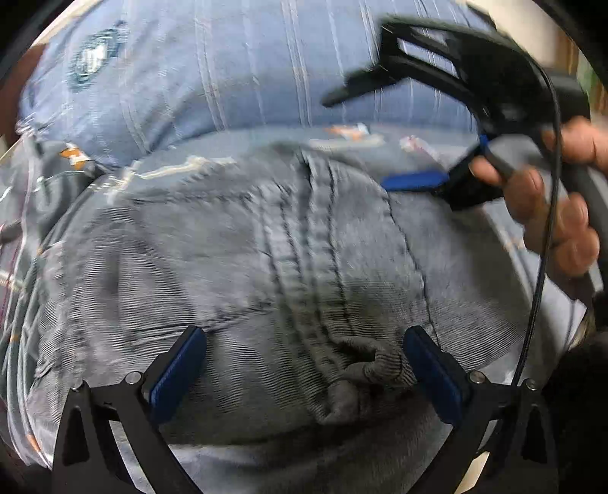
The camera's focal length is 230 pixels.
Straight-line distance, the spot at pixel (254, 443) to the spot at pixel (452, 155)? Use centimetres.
about 43.7 centimetres

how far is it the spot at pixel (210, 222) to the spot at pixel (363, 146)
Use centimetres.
about 23.9 centimetres

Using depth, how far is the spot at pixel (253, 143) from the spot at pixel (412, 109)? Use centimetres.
about 35.3 centimetres

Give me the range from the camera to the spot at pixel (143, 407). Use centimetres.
about 4.8 centimetres

